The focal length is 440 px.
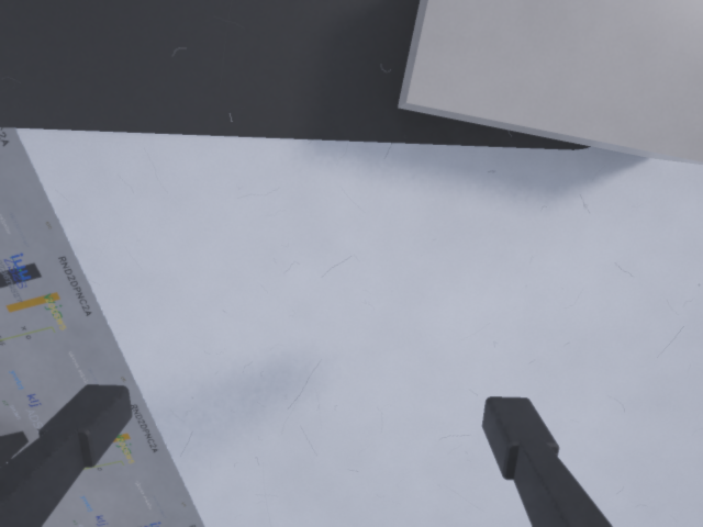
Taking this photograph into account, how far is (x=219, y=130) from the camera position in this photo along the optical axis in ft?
0.516

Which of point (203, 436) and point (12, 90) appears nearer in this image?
point (12, 90)

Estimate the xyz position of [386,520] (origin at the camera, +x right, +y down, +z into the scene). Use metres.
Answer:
(0.016, 0.122, 0.209)

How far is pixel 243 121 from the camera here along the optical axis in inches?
6.14

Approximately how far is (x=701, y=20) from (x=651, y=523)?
0.687 ft

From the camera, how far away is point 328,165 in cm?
16.0

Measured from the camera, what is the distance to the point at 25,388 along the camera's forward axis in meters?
1.012

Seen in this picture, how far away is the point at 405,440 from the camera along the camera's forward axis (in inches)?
7.68

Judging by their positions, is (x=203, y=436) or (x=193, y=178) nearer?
(x=193, y=178)

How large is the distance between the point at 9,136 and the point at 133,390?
57.5 centimetres

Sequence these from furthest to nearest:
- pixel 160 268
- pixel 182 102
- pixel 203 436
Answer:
pixel 203 436
pixel 160 268
pixel 182 102

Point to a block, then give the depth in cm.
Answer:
(566, 70), 11.2 cm

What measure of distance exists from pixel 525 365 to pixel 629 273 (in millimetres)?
53

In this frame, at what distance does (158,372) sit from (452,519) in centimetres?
15.0

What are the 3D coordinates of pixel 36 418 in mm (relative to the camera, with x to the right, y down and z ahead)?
(-738, 365, 1036)

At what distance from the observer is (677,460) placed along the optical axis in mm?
192

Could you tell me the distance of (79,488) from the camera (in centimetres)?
109.5

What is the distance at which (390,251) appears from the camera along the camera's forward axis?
0.555 ft
